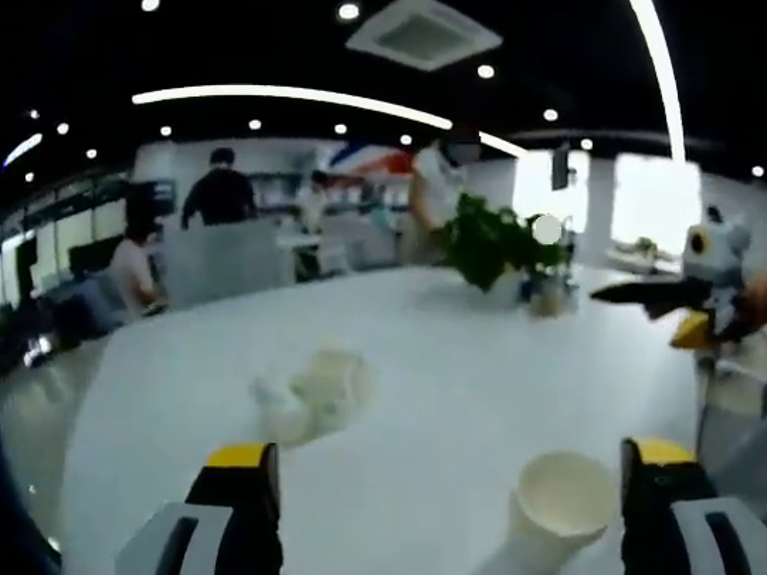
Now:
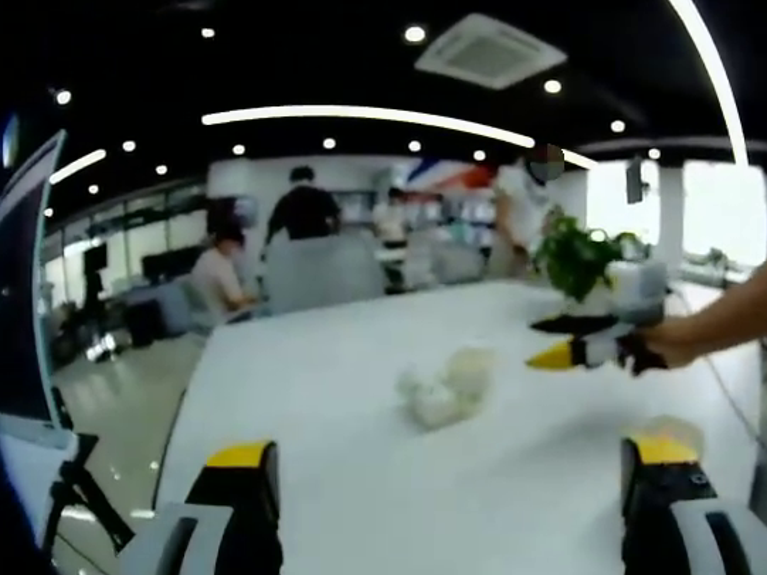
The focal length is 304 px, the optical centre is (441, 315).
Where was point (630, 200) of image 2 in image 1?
[554, 187]
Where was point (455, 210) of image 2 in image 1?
[376, 194]
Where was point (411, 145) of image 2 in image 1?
[337, 128]
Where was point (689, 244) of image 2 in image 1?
[618, 233]
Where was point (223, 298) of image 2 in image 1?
[137, 292]
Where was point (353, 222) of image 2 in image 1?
[274, 207]
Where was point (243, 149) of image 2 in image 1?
[170, 131]
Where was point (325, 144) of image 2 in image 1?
[251, 125]
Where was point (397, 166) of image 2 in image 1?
[322, 150]
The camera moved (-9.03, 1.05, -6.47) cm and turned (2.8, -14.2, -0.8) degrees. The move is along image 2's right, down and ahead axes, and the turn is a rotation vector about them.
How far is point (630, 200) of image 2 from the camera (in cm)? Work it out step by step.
Match in image 1: (554, 187)
Lens distortion: too large to triangulate
Estimated depth ~ 191.7 cm
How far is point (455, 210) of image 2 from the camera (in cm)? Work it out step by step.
Match in image 1: (376, 194)
Lens distortion: too large to triangulate
Estimated depth ~ 553.8 cm
